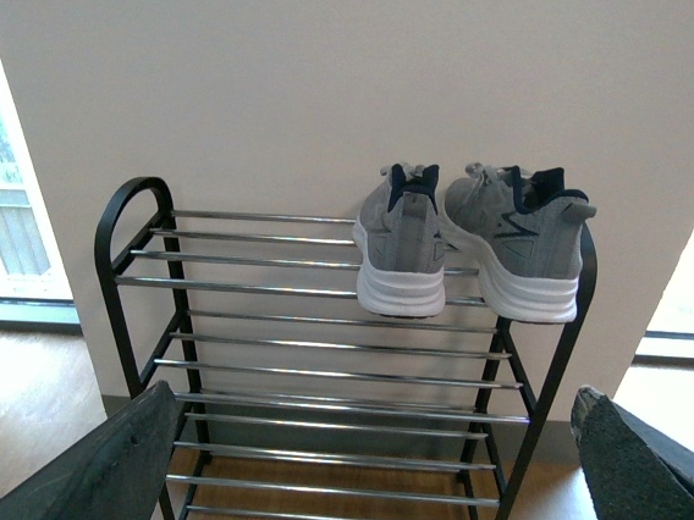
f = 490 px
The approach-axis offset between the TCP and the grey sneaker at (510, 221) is 31.3 centimetres.
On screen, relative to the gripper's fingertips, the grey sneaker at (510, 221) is higher.
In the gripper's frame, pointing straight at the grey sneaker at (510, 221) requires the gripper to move down.
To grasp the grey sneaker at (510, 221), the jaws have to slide right.
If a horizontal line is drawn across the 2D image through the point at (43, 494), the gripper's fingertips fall above it.
